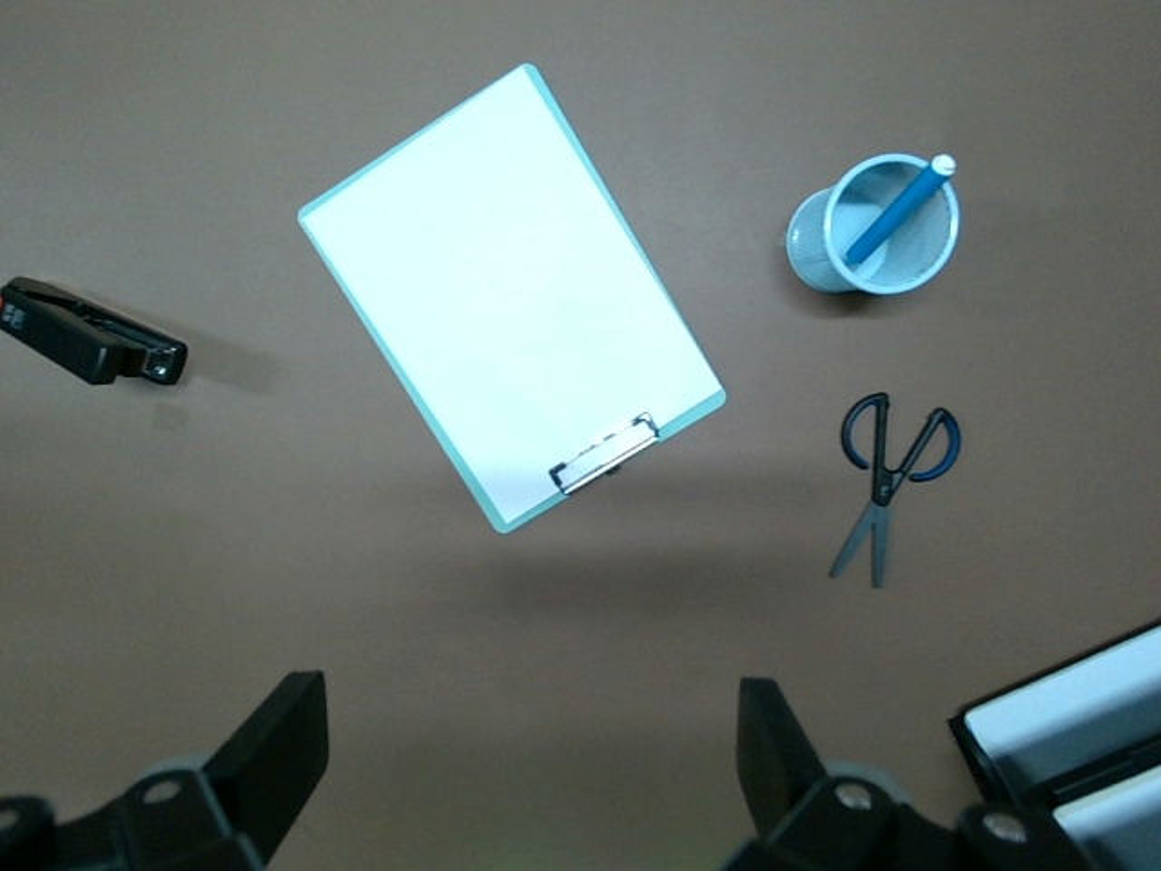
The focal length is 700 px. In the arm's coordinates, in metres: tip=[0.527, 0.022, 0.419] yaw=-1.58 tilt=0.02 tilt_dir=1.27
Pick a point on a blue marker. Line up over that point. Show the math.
Blue marker: at (929, 180)
Where the gripper would land: (578, 456)
Error right in the picture: about 0.229 m
Error up in the picture: about 0.188 m
Picture right, in the arm's axes = (cos(yaw), sin(yaw)) = (cos(-1.58), sin(-1.58)) = (-0.009, -1.000)
Picture up, in the arm's axes = (-sin(yaw), cos(yaw)) = (1.000, -0.009)
Move = error right * picture right + error up * picture up = 0.229 * (-0.009, -1.000) + 0.188 * (1.000, -0.009) = (0.186, -0.231) m
Goal = tip + move = (0.527, 0.022) + (0.186, -0.231) = (0.713, -0.209) m
Length of the move = sqrt(0.186^2 + (-0.231)^2) = 0.297 m
Already lined up (within 0.02 m)? 0.297 >= 0.02, so no
